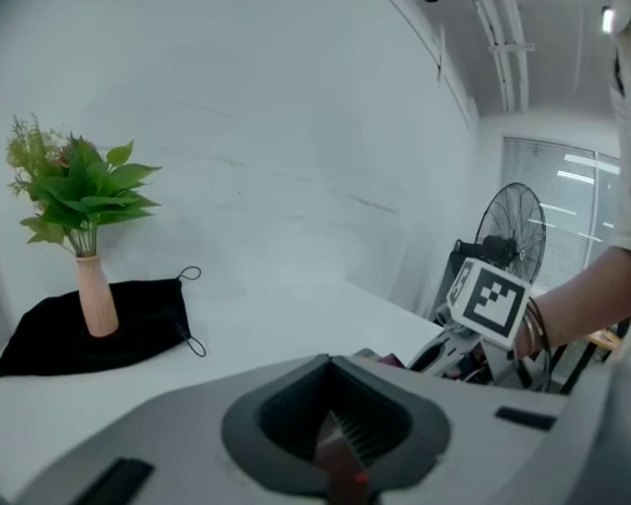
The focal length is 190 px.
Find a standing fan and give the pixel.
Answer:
(512, 224)

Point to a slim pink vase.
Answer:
[95, 299]

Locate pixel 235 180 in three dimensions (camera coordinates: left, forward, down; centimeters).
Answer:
(18.4, 40.8, -16.5)

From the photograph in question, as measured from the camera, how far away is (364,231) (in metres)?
0.701

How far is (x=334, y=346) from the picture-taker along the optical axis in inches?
12.43

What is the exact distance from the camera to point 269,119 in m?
0.407

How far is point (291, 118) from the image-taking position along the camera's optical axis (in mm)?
436

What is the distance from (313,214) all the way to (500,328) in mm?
501

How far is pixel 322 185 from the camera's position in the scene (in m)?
0.545

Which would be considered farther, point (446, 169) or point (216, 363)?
point (446, 169)

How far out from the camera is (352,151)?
22.65 inches

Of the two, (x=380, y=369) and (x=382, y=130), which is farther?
(x=382, y=130)

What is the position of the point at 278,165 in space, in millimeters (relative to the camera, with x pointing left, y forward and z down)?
(96, 453, -218)

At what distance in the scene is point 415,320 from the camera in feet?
1.479

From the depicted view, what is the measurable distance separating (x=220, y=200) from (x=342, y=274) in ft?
1.547

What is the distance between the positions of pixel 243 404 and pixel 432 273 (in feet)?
5.189

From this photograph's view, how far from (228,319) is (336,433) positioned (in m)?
0.280

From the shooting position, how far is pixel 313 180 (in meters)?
0.521

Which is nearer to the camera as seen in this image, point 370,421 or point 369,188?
point 370,421
